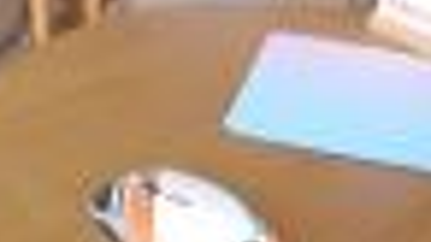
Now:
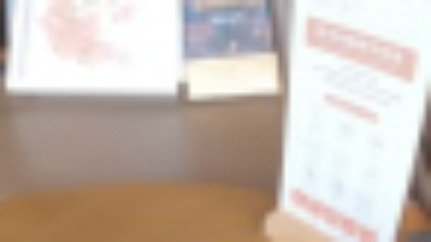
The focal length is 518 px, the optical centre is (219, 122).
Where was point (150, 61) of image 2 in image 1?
out of view
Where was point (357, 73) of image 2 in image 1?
out of view
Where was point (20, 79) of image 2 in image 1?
out of view
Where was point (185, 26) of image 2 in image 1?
out of view
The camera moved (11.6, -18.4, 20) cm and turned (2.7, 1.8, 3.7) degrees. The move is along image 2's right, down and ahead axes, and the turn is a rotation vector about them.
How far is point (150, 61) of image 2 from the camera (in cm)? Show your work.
In image 1: out of view, so can't triangulate
Depth ≈ 83.4 cm
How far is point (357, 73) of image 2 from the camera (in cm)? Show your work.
In image 1: out of view, so can't triangulate
Depth ≈ 31.1 cm
